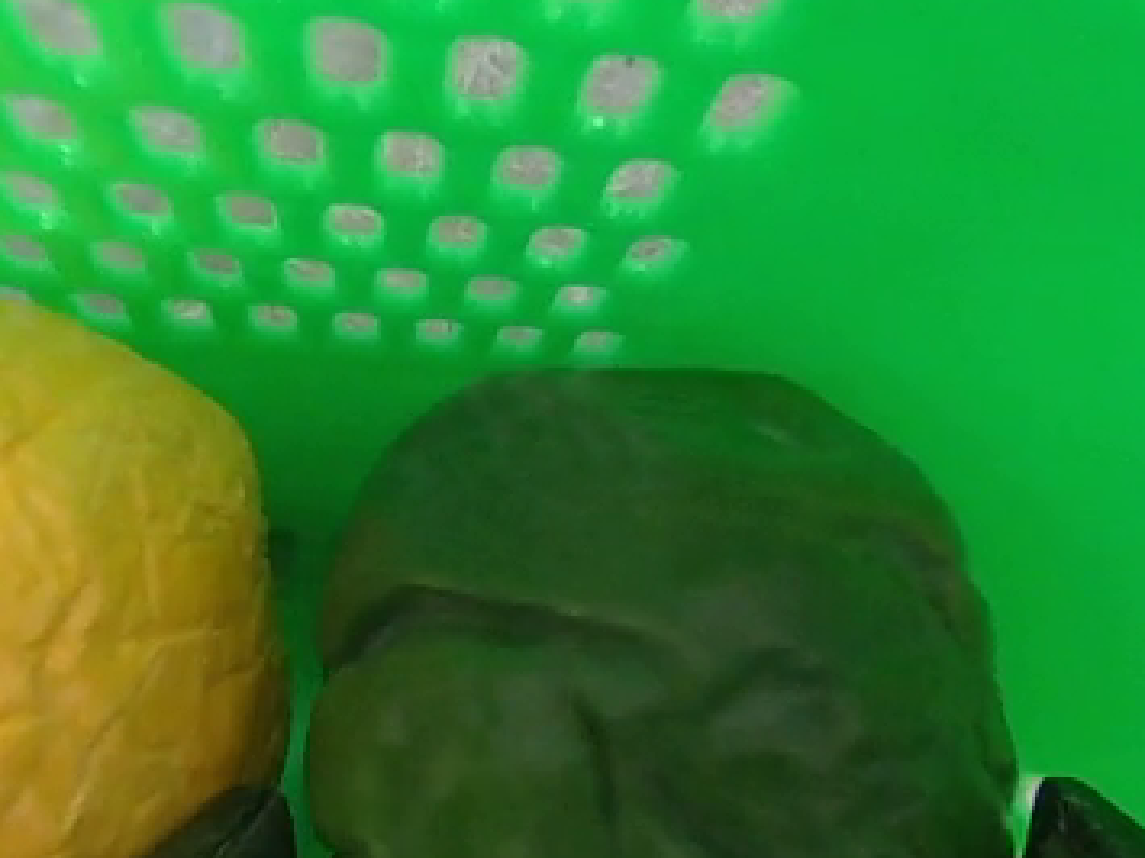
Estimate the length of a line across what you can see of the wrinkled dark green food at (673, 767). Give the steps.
Physical size ≈ 5.1 cm
Edges: (311, 767), (1014, 767)
Size in pixels = 1014 − 311 = 703 px
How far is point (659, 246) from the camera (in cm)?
8.2
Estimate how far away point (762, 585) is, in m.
0.084
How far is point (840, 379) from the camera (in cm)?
9.1
